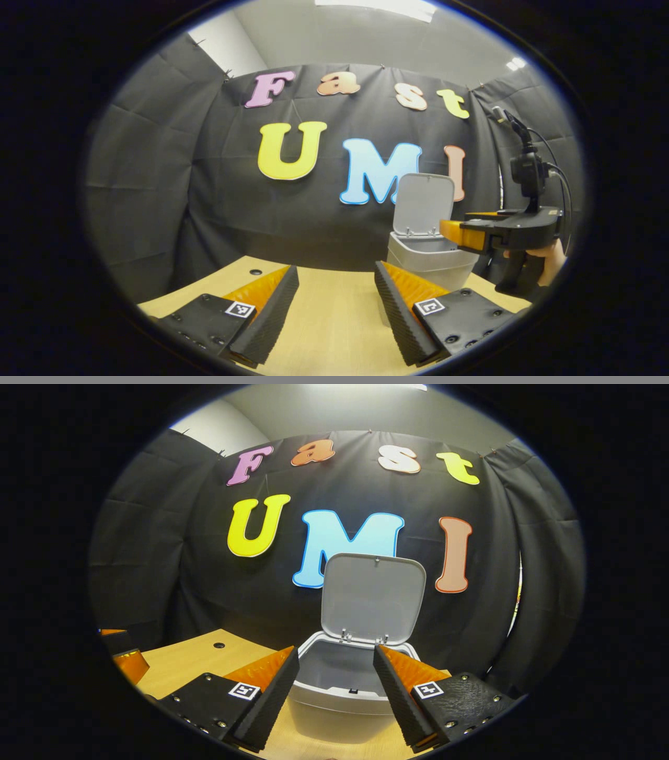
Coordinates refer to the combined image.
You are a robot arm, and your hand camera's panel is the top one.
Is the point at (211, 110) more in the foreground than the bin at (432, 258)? no
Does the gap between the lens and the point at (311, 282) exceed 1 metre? no
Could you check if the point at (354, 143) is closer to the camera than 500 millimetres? no
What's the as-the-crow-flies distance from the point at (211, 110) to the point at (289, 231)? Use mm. 1055 millimetres
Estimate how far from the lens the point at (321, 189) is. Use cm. 75.2 centimetres
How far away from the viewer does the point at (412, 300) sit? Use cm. 7.1 centimetres
